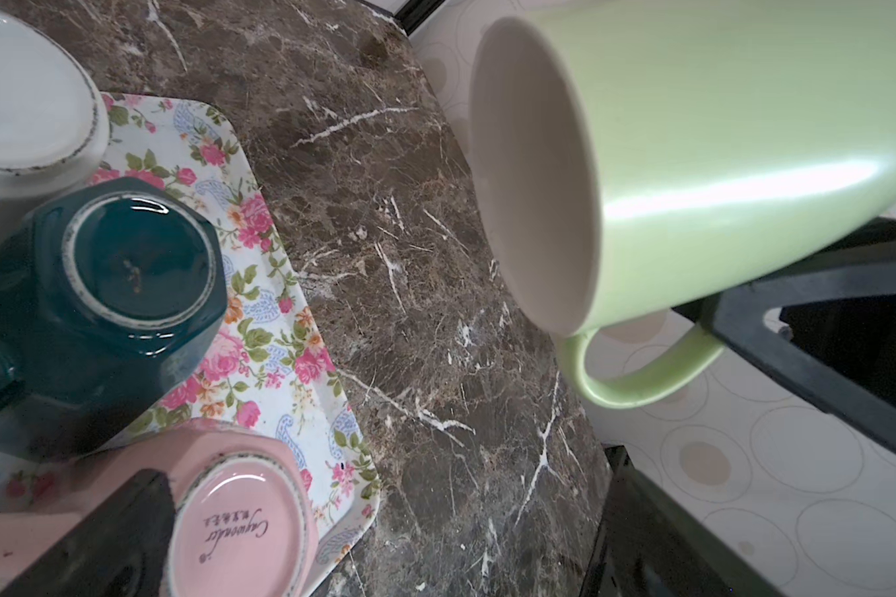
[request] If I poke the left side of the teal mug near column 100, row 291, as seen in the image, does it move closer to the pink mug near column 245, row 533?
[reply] yes
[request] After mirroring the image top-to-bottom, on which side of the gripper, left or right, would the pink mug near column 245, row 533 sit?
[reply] left
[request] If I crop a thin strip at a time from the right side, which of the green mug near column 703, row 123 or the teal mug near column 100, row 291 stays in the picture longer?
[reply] the teal mug
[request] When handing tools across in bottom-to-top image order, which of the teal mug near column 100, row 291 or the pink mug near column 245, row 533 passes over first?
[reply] the pink mug
